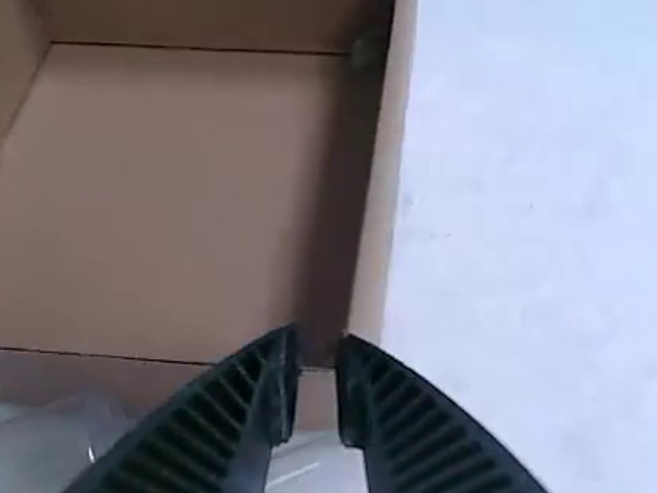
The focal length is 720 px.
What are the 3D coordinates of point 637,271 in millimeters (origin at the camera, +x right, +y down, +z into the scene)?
(102, 8, 234)

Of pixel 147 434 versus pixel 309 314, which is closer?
pixel 147 434

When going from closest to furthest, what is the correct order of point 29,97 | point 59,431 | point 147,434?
point 147,434, point 59,431, point 29,97

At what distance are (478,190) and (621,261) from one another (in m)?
0.055

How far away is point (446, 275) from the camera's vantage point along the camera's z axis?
23.8cm

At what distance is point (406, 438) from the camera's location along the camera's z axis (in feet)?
0.355

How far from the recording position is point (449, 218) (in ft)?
0.826

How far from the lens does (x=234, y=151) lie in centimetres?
27.6

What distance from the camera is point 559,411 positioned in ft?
0.679

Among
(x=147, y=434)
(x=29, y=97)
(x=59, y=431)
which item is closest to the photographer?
(x=147, y=434)

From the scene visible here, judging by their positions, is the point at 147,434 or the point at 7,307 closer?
the point at 147,434

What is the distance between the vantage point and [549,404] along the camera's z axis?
0.208m

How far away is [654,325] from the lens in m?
0.221

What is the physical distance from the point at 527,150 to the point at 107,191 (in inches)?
6.18

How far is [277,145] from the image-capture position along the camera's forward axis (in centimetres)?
27.6

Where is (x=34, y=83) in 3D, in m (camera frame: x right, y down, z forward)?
(-0.122, -0.067, 0.307)

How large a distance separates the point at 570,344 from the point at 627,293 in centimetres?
2.8

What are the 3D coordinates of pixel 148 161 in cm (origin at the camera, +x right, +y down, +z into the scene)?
(-6.8, -3.2, 27.7)

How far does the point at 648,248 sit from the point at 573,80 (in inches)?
3.39

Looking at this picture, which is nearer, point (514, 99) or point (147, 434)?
point (147, 434)

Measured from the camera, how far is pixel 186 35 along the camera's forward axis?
0.995ft

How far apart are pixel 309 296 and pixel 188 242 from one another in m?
0.049

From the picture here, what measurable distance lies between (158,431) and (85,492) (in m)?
0.016
